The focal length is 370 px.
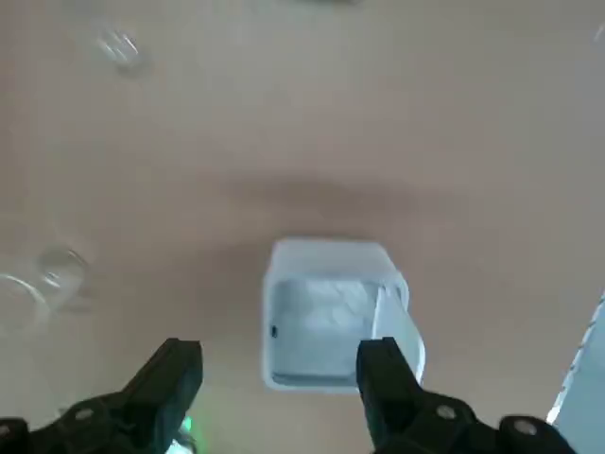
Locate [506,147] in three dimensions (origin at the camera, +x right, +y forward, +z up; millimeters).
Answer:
(244, 442, 102)

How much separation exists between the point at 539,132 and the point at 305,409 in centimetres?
50.8

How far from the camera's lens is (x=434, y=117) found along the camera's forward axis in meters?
0.429

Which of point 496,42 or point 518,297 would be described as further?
point 518,297

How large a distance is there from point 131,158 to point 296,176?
0.658ft

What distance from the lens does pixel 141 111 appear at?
0.424 metres

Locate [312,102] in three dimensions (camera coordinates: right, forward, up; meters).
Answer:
(0.008, 0.423, 0.148)

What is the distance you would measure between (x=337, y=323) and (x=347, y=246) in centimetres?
12.5

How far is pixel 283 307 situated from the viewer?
50.0 cm

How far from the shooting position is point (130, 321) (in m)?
0.517

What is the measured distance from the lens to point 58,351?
533mm

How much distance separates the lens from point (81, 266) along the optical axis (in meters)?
0.486

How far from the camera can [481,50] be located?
0.406m

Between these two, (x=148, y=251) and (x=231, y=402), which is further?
(x=231, y=402)

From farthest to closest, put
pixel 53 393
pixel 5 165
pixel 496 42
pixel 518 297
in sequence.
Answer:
pixel 53 393 → pixel 518 297 → pixel 5 165 → pixel 496 42

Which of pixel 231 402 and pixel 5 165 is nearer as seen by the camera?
pixel 5 165

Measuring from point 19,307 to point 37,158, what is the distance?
0.221m

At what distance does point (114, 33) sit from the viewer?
396 mm

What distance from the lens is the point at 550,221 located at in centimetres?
47.4

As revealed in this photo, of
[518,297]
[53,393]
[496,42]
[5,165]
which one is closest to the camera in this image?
[496,42]

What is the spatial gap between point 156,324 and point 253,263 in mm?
173

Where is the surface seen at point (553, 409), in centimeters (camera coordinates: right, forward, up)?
(39.8, 58.2, -28.6)

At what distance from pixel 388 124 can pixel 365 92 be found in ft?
0.150
